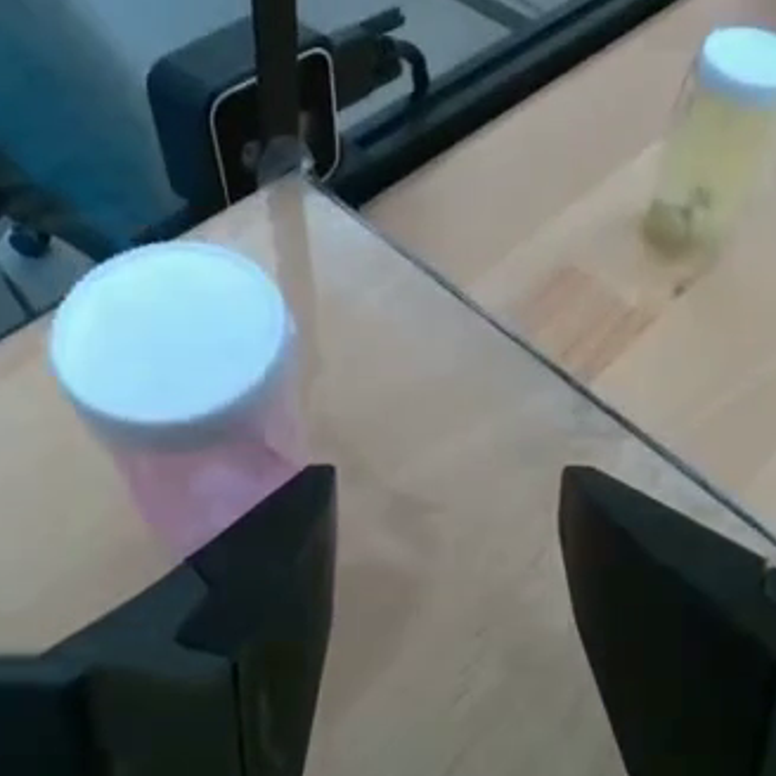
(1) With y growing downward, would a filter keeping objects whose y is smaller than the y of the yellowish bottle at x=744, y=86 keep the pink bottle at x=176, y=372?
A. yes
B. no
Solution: B
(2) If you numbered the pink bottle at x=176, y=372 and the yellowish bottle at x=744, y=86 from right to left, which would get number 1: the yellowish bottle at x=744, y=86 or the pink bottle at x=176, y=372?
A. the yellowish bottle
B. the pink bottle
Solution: A
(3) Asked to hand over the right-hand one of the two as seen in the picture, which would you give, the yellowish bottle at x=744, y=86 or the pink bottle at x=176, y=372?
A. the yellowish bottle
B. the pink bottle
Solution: A
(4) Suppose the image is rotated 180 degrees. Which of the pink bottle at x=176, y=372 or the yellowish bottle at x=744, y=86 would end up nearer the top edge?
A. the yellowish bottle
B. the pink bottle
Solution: B
